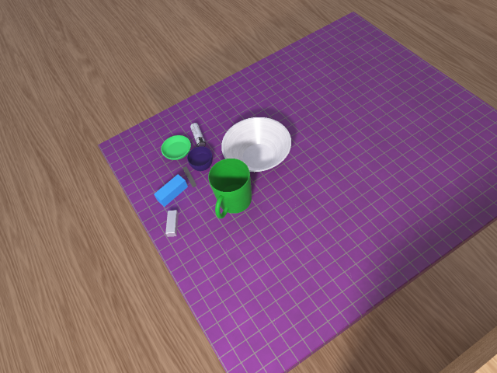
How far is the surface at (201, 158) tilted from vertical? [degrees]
90
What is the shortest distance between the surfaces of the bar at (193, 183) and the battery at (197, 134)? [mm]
60
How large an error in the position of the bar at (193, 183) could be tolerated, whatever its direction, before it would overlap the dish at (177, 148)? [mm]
24
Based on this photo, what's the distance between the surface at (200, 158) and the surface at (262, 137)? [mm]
159
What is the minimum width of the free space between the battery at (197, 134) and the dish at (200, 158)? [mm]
15
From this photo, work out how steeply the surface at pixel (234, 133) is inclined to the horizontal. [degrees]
50
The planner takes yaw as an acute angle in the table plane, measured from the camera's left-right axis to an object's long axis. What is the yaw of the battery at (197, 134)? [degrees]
70
